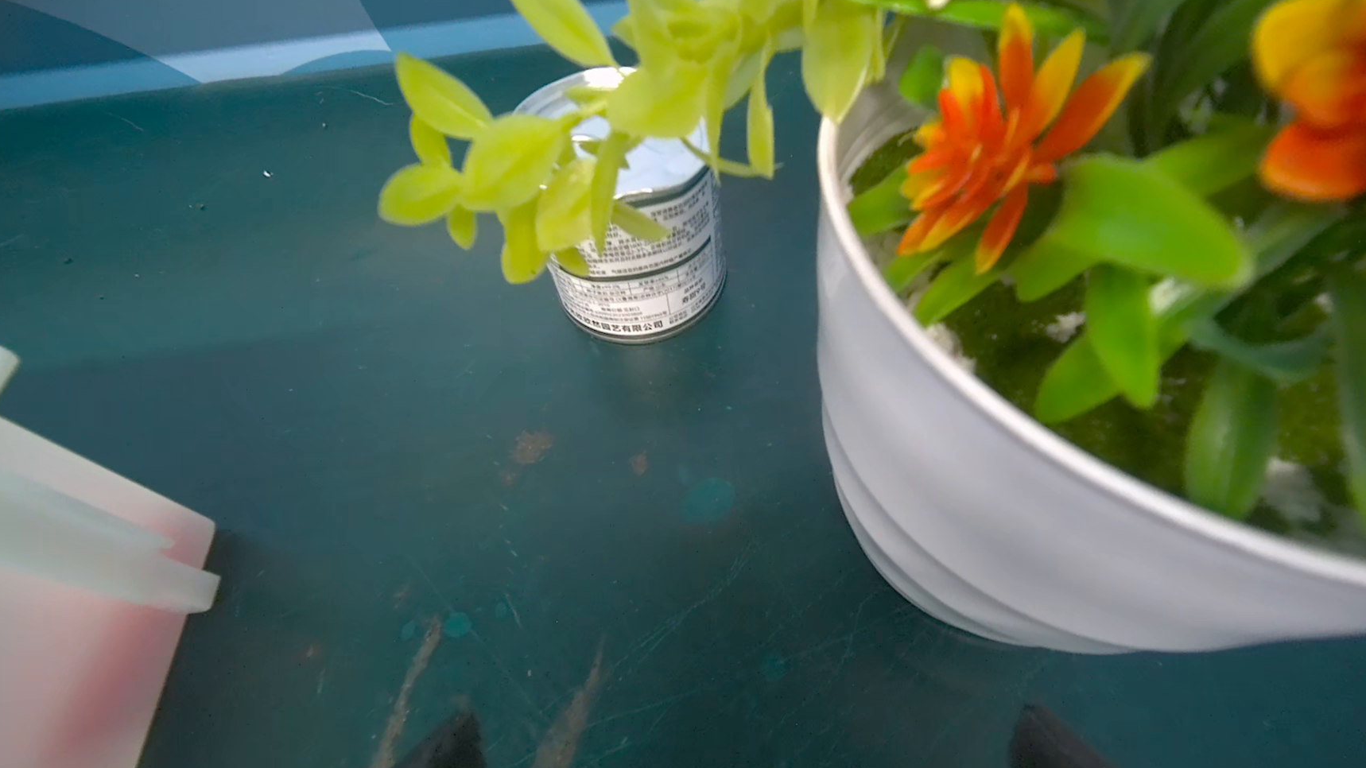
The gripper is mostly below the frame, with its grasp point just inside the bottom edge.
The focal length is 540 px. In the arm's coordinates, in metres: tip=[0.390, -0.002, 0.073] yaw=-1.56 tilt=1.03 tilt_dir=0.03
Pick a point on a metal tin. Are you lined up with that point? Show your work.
Metal tin: pixel (647, 290)
Spot straight below the gripper: (732, 762)
Offset right in the image ~ -0.030 m
Offset up in the image ~ 0.143 m
Image right, in the arm's axes = (cos(yaw), sin(yaw)) = (cos(-1.56), sin(-1.56)) = (0.011, -1.000)
Image up, in the arm's axes = (-sin(yaw), cos(yaw)) = (1.000, 0.011)
Move = offset right * image right + offset up * image up = -0.030 * (0.011, -1.000) + 0.143 * (1.000, 0.011) = (0.143, 0.032) m
New position = tip + move = (0.390, -0.002) + (0.143, 0.032) = (0.533, 0.030) m
Length of the move = sqrt(0.143**2 + 0.032**2) = 0.147 m
Lined up (within 0.02 m)? 0.147 >= 0.02, so no
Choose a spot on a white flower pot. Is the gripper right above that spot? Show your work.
White flower pot: pixel (1045, 552)
Spot straight below the gripper: (732, 762)
Offset right in the image ~ 0.047 m
Offset up in the image ~ 0.020 m
Image right, in the arm's axes = (cos(yaw), sin(yaw)) = (cos(-1.56), sin(-1.56)) = (0.011, -1.000)
Image up, in the arm's axes = (-sin(yaw), cos(yaw)) = (1.000, 0.011)
Move = offset right * image right + offset up * image up = 0.047 * (0.011, -1.000) + 0.020 * (1.000, 0.011) = (0.021, -0.047) m
New position = tip + move = (0.390, -0.002) + (0.021, -0.047) = (0.411, -0.049) m
Length of the move = sqrt(0.021**2 + (-0.047)**2) = 0.051 m
Lined up (within 0.02 m)? 0.051 >= 0.02, so no
